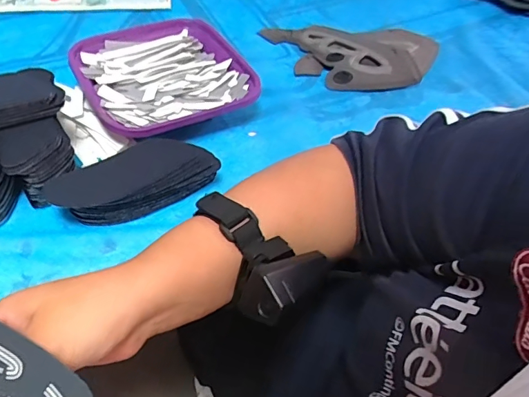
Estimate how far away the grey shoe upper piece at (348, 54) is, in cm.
59.9
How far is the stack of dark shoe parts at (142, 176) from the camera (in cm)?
42.0
